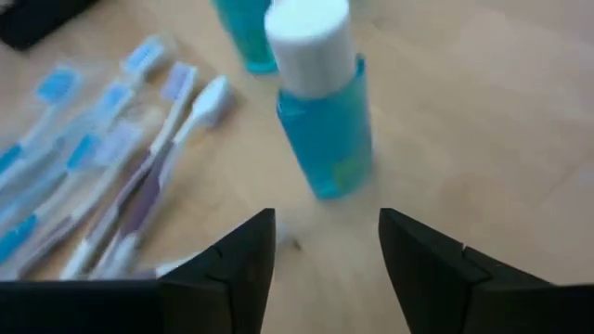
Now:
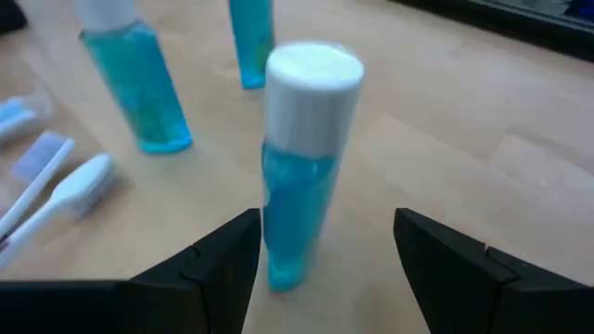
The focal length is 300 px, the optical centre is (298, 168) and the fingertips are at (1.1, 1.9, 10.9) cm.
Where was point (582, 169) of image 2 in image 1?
out of view
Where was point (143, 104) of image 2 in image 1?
[247, 29]
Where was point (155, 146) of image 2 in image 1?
[259, 62]
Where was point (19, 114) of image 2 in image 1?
[155, 50]
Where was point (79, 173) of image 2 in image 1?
[206, 94]
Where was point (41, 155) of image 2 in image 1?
[177, 80]
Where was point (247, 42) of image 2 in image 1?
out of view
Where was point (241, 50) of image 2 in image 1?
out of view
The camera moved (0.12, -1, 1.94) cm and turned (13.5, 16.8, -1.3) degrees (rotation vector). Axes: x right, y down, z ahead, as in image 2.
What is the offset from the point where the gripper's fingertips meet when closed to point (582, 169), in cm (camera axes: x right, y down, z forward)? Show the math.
Same point in image 1: out of view, so can't triangulate
Depth by eye ≈ 16.2 cm
Right of the camera ≈ 15.5 cm
Down from the camera ≈ 0.0 cm
From the fingertips = (right, down, depth) − fingertips = (15.5, 0.0, 16.2) − (1.1, 1.9, 10.9) = (14.4, -1.9, 5.3) cm
If I closed now, would that point be between the fingertips? no
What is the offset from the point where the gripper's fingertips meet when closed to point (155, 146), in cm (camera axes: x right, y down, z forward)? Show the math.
Same point in image 1: (259, 62)
Lens distortion: small, but the parallax is too slight for a reliable depth
Depth by eye ≈ 17.0 cm
Right of the camera = (x − centre x) × depth ÷ focal length = (155 − 298) × 17.0 ÷ 300 = -8.1 cm
Down from the camera = (y − centre y) × depth ÷ focal length = (146 − 168) × 17.0 ÷ 300 = -1.2 cm
From the fingertips = (right, down, depth) − fingertips = (-8.1, -1.2, 17.0) − (1.1, 1.9, 10.9) = (-9.2, -3.1, 6.1) cm
If I closed now, would that point be between the fingertips? no
